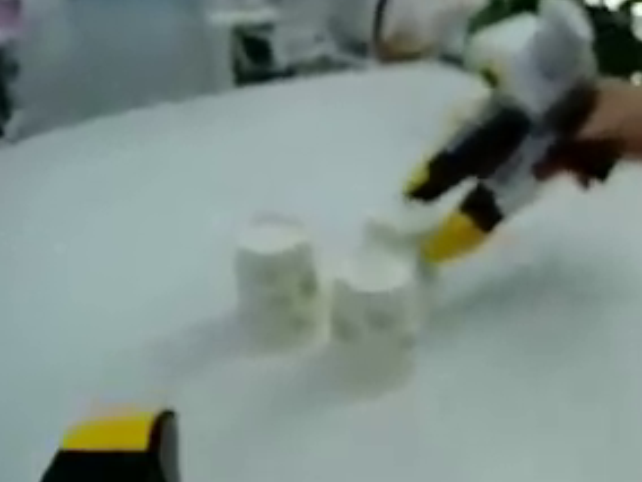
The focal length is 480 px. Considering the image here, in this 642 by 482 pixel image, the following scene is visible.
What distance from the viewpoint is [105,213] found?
569mm

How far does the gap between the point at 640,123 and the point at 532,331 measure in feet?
0.605

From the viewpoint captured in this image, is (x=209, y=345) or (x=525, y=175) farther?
(x=209, y=345)

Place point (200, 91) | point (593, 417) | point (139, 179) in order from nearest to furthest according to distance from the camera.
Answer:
point (593, 417)
point (139, 179)
point (200, 91)

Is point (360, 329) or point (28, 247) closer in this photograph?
point (360, 329)

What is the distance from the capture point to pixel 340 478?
10.39 inches

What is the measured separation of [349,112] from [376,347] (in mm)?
661

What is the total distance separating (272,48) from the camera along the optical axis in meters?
2.562

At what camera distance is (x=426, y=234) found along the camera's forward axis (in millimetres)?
344

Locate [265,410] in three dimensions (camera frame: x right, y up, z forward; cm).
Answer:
(-4.2, -11.4, 31.3)

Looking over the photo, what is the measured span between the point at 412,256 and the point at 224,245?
223 mm

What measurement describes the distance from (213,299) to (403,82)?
2.756 feet

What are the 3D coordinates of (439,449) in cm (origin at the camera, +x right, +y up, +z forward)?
(6.8, -13.0, 27.4)

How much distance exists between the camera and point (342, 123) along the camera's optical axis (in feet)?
2.707

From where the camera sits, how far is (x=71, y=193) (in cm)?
63.2

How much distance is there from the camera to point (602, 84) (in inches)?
11.38

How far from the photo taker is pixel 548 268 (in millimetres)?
425

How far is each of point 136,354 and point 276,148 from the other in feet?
1.439

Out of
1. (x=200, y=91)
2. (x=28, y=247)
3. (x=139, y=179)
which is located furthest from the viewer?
(x=200, y=91)

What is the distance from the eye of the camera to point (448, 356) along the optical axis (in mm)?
342

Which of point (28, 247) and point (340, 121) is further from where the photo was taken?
point (340, 121)

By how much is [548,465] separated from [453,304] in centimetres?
16.9

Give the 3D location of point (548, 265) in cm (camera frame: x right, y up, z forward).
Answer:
(21.7, -2.6, 42.8)
